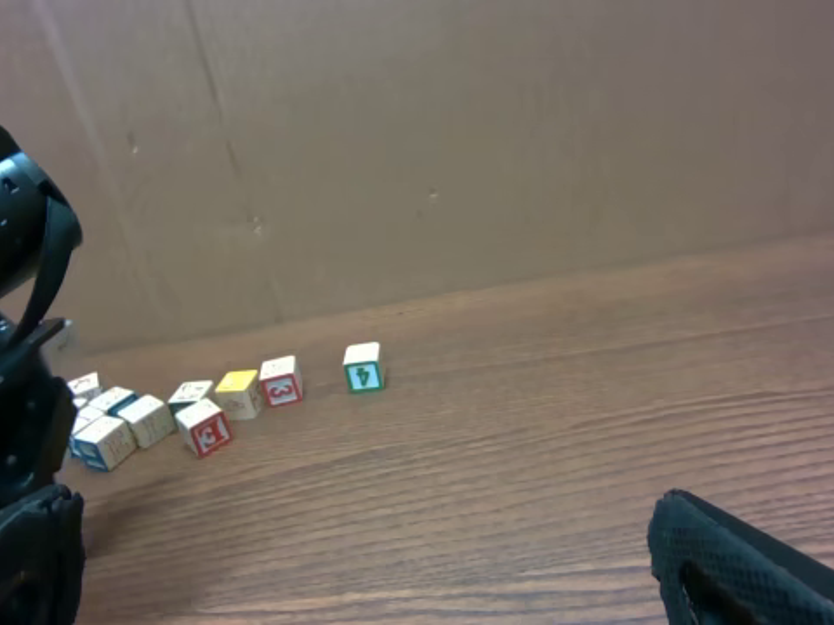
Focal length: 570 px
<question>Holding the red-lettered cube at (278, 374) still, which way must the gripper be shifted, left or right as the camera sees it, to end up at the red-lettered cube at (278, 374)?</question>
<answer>left</answer>
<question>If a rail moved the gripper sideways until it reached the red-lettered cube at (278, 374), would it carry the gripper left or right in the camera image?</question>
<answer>left</answer>
